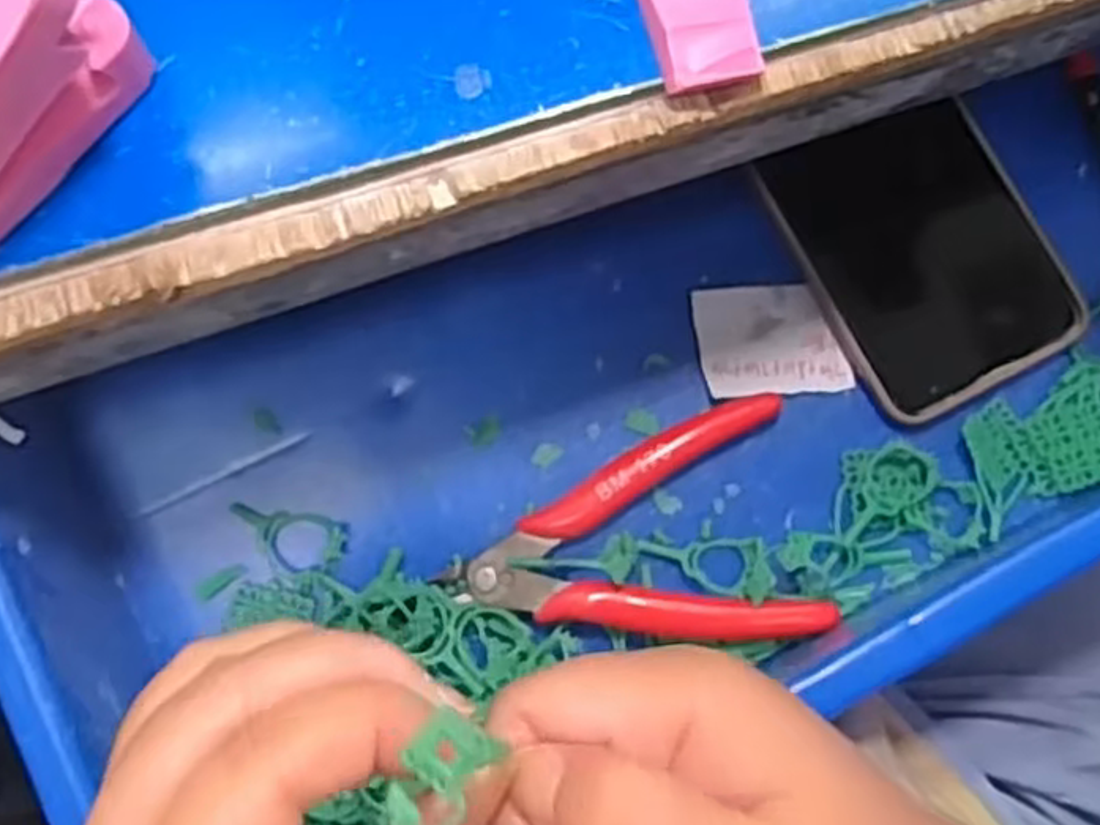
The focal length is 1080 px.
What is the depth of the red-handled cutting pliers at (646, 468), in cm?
34.0
